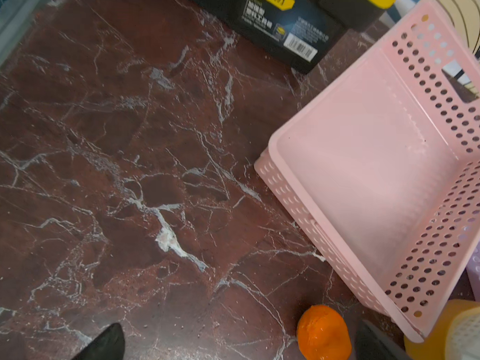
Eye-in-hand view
> Tell me how far the end effector's fingertips are from the orange at (324, 341). No need to be exact. Tell me briefly.
Looks like 211 millimeters.
> Given the gripper's current pointing direction, how far ahead of the fingertips is the pink basket at (389, 168)? No need to be exact. Tell me briefly.
Approximately 282 millimeters.
> Horizontal alignment with the pink basket at (389, 168) requires moving which way, left or right? Tell me briefly.
Should be right.
